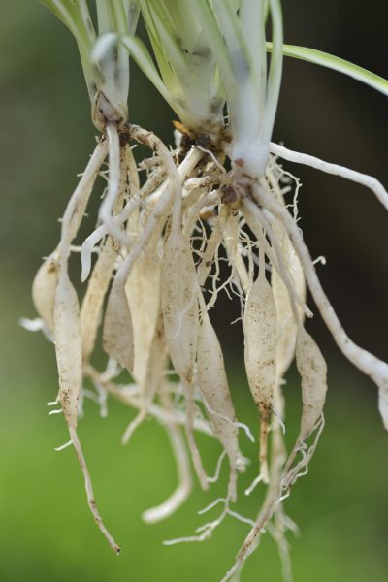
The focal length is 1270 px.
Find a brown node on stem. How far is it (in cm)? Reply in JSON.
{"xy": [107, 112], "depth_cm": 37.7}
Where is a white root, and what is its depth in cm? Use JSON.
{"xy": [261, 354], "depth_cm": 38.7}
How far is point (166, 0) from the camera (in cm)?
37.9
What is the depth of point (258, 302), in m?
0.386
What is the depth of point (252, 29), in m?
0.364
